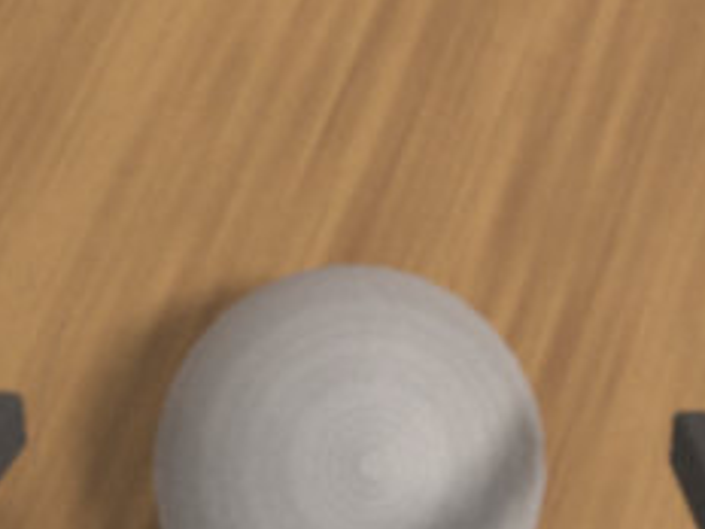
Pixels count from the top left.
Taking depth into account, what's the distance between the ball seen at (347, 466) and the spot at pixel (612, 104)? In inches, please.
4.8 inches
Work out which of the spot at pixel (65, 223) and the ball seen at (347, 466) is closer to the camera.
The ball seen at (347, 466)
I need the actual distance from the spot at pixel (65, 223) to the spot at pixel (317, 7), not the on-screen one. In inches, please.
2.8 inches
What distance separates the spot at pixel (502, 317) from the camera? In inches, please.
8.8 inches
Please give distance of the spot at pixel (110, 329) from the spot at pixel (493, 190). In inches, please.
3.4 inches
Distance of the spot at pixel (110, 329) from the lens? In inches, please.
8.5 inches
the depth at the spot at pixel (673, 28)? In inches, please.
9.4 inches
